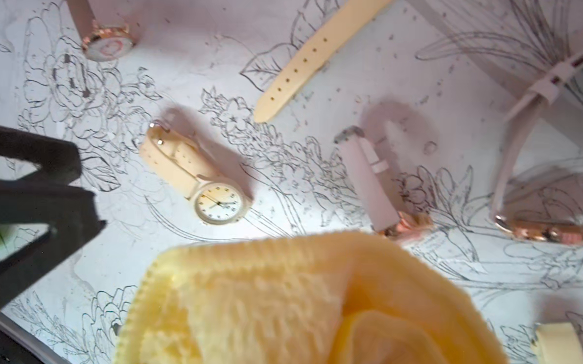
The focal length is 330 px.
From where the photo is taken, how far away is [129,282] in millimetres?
267

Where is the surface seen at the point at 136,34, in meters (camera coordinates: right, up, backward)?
(-0.105, 0.093, -0.218)

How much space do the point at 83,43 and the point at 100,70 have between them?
4.3 cm

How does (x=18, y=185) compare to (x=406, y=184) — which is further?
(x=406, y=184)

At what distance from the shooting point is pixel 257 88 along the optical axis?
7.74 inches

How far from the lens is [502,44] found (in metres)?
0.154

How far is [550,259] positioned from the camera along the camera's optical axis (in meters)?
0.163

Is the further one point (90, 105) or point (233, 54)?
point (90, 105)

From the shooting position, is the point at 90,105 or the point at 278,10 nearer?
the point at 278,10

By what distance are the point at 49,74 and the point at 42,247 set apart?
218 mm

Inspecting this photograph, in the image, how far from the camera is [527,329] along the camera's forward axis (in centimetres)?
17.3

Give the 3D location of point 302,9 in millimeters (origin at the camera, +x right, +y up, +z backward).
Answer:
(6, 87, -179)

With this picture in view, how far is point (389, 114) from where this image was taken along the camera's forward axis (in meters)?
0.175

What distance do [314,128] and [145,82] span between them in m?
0.124

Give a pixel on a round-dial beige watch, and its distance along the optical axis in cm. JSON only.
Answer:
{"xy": [218, 200], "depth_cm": 20.0}

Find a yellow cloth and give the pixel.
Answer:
[301,329]

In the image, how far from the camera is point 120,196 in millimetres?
251

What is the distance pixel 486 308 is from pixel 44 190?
0.665 ft

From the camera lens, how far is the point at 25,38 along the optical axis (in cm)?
25.4
